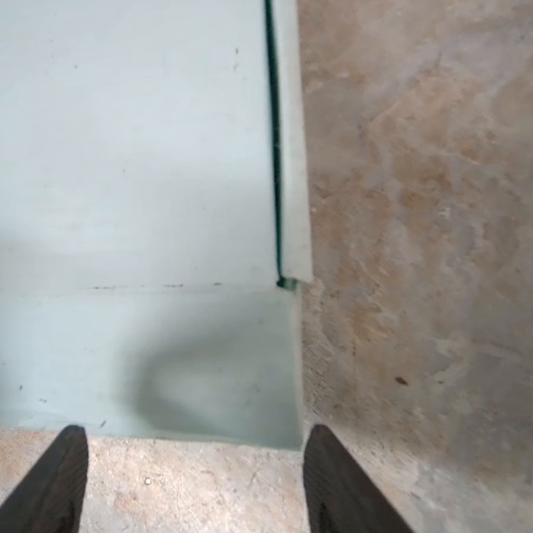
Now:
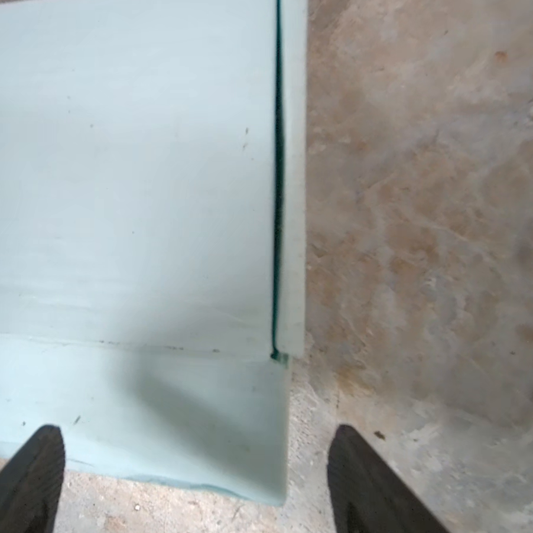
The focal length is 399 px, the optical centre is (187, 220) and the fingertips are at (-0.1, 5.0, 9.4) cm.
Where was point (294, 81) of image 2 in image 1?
out of view
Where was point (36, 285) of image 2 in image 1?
[26, 237]
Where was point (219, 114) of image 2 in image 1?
[208, 36]
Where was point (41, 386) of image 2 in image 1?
[36, 343]
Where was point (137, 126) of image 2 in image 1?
[125, 60]
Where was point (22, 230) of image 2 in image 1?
[12, 181]
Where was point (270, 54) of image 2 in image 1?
out of view
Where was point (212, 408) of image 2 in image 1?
[217, 348]
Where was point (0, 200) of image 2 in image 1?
out of view
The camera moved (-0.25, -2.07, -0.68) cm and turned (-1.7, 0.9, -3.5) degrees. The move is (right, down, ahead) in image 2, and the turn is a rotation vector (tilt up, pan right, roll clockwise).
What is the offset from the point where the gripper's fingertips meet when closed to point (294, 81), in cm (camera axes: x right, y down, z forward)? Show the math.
In image 1: out of view, so can't triangulate
Estimated depth ≈ 10.8 cm
Right of the camera ≈ 2.9 cm
Down from the camera ≈ -3.6 cm
From the fingertips = (right, down, depth) - fingertips = (2.9, -3.6, 10.8) - (-0.1, 5.0, 9.4) = (3.0, -8.6, 1.4) cm
If I closed now, would that point be between the fingertips? no
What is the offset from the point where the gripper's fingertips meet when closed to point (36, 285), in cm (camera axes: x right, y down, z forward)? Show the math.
In image 1: (26, 237)
Lens distortion: small
Without the rotation = (26, 237) rotated by (1.7, -0.9, 3.5) degrees = (18, 215)
Parallax in y = 215 - 285 = -70 px
Pixels from centre = 215 - 220 = -5 px
Depth = (focal length × move down - pixels from centre × move ahead) / parallax = (399 × (-2.07) - (-5) × (-0.68)) / (-70) = (-825.93 - 3.4) / (-70) = -829.33 / (-70) = 11.8 cm
Right of the camera = (x - centre x) × depth / focal length = (36 - 187) × 11.8 / 399 = -4.5 cm
Down from the camera = (y - centre y) × depth / focal length = (285 - 220) × 11.8 / 399 = 1.9 cm
From the fingertips = (right, down, depth) - fingertips = (-4.5, 1.9, 11.8) - (-0.1, 5.0, 9.4) = (-4.4, -3.1, 2.4) cm
If I closed now, would that point be between the fingertips? no
